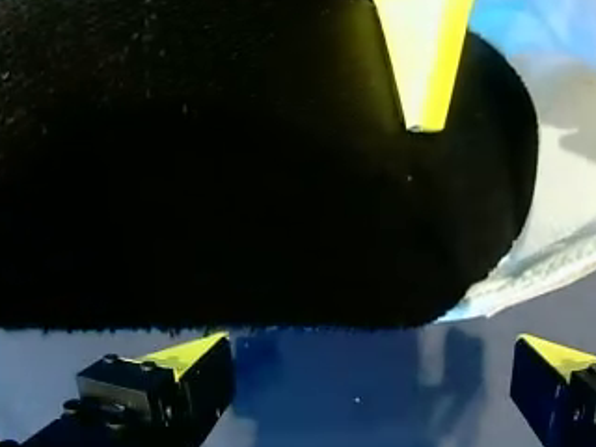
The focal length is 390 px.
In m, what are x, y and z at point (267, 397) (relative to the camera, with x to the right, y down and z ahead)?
(-0.019, 0.092, 0.194)

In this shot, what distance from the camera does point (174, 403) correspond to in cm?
8.0

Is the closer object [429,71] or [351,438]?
[429,71]

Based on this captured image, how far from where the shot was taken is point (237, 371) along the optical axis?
0.649 feet

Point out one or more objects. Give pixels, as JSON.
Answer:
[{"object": "insole", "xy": [125, 95]}]

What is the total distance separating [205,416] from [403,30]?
0.357 feet

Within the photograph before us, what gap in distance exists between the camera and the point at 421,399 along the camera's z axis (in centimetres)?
18.2

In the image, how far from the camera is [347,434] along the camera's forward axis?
0.186 m

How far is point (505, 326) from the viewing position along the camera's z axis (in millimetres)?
179

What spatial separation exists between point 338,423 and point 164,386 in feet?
0.456

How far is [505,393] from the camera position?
175 mm

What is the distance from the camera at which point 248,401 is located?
195 mm

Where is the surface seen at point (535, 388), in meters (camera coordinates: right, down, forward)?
(0.057, 0.043, 0.079)

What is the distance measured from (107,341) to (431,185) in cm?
20.8

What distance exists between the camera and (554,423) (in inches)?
2.61

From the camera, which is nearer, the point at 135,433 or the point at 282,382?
the point at 135,433

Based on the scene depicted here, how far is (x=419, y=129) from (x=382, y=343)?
0.137m

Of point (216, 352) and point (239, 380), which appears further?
point (239, 380)
